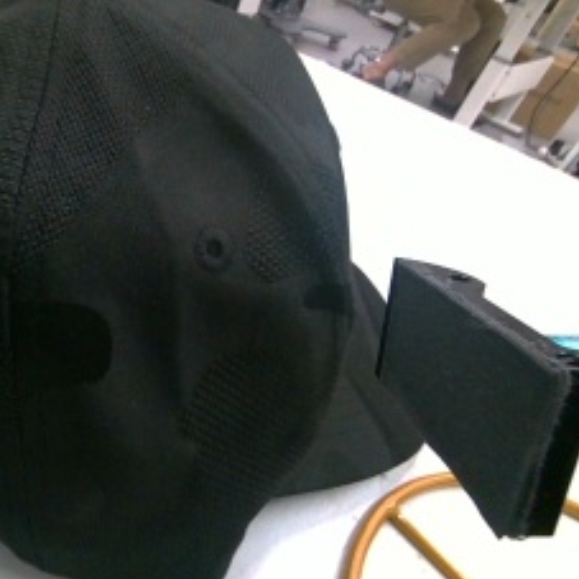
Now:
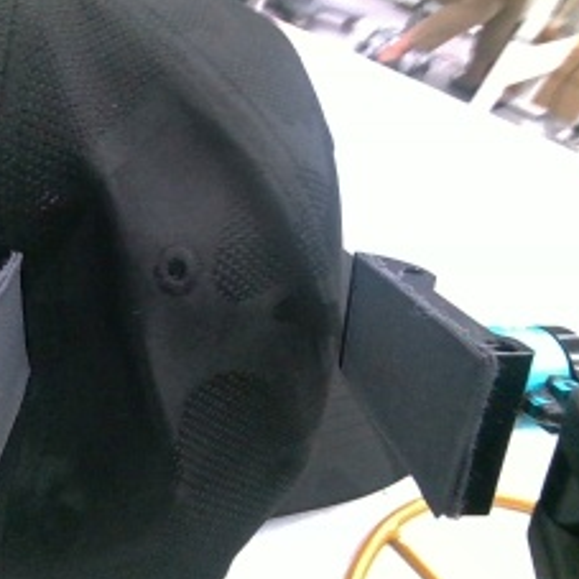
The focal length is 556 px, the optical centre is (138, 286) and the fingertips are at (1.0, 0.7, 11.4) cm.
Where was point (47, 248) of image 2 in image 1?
[85, 233]
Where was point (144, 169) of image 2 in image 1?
[176, 162]
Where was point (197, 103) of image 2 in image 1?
[221, 106]
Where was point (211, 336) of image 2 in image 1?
[241, 313]
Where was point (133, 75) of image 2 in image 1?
[163, 82]
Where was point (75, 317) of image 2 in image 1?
[109, 296]
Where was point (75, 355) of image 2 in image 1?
[95, 334]
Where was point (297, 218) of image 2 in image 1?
[314, 206]
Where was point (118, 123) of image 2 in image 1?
[151, 123]
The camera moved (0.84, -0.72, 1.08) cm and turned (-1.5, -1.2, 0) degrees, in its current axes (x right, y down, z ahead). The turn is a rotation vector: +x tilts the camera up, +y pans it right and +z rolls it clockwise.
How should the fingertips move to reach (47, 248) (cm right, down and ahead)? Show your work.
Same point in image 1: (85, 233)
Lens distortion: small
Corrected for the turn = (85, 233) rotated by (1.5, 1.2, 0) degrees = (97, 218)
Disparity in x = 97 - 47 = 50 px
Pixels from centre = 97 - 138 = -41 px
Depth = (focal length × move right - pixels from centre × move ahead) / disparity = (556 × 0.84 - (-41) × 1.08) / 50 = (467.04 - (-44.28)) / 50 = 511.32 / 50 = 10.2 cm
Right of the camera = (x - centre x) × depth / focal length = (47 - 138) × 10.2 / 556 = -1.7 cm
Down from the camera = (y - centre y) × depth / focal length = (248 - 286) × 10.2 / 556 = -0.7 cm
Offset = (right, down, depth) - fingertips = (-1.7, -0.7, 10.2) - (1.0, 0.7, 11.4) = (-2.7, -1.4, -1.2) cm
Would closing now pinch that exact spot? maybe
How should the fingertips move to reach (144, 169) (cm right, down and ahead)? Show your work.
Same point in image 1: (176, 162)
Lens distortion: small
Corrected for the turn = (176, 162) rotated by (1.5, 1.2, 0) degrees = (188, 146)
Disparity in x = 188 - 144 = 44 px
Pixels from centre = 188 - 138 = 50 px
Depth = (focal length × move right - pixels from centre × move ahead) / disparity = (556 × 0.84 - 50 × 1.08) / 44 = (467.04 - 54) / 44 = 413.04 / 44 = 9.4 cm
Right of the camera = (x - centre x) × depth / focal length = (144 - 138) × 9.4 / 556 = 0.1 cm
Down from the camera = (y - centre y) × depth / focal length = (169 - 286) × 9.4 / 556 = -2.0 cm
Offset = (right, down, depth) - fingertips = (0.1, -2.0, 9.4) - (1.0, 0.7, 11.4) = (-0.9, -2.7, -2.0) cm
Would closing now pinch that exact spot? no
